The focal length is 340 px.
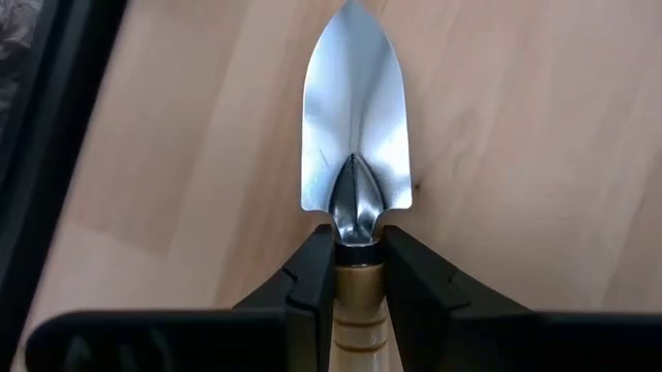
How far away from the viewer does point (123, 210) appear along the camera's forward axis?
0.120 m

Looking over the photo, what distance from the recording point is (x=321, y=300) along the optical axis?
66 mm

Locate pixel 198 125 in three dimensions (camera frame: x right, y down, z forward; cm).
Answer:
(-4.6, -2.1, 11.6)

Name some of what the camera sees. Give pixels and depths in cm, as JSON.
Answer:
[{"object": "silver trowel", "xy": [355, 118], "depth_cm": 10.0}]

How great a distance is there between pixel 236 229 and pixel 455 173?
7.4 cm

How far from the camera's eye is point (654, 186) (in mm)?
96

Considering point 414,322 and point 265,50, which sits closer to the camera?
point 414,322

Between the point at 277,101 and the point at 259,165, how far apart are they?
0.073 feet

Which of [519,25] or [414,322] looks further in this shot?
[519,25]

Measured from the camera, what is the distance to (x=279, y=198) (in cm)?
11.1

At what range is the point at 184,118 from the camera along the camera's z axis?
0.382 ft

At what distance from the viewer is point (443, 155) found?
104 millimetres

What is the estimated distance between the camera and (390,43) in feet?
0.328

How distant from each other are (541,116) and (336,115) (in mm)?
62

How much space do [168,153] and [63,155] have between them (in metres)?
0.043

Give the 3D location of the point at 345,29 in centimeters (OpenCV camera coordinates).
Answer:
(0.5, -4.7, 10.1)

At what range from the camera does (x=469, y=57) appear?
10.3cm

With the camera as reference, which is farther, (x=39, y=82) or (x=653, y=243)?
(x=39, y=82)
